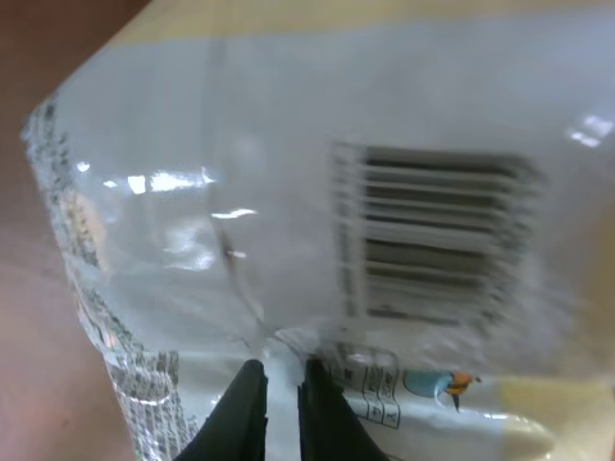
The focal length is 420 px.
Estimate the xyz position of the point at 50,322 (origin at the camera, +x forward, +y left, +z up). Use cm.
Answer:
(17.8, 11.5, -4.1)

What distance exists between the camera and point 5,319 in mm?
195

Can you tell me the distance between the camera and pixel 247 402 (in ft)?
0.233

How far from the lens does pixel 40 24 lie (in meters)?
0.123

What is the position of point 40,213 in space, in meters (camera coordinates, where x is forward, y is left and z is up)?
(0.155, 0.104, 0.007)

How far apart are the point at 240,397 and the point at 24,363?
0.189 meters

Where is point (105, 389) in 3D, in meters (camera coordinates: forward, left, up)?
(0.178, 0.089, -0.071)

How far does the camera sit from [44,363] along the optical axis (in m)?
0.193

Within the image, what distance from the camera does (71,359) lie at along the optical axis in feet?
0.595

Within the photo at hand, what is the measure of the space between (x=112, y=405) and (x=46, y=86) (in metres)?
0.135

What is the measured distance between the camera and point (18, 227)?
0.164m

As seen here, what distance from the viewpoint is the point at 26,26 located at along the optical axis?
0.412 ft

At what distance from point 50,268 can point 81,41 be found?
0.093 metres

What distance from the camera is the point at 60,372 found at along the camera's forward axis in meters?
0.189

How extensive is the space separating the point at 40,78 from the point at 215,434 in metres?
0.130

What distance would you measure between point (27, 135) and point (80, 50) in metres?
0.041

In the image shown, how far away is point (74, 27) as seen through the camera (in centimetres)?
11.8
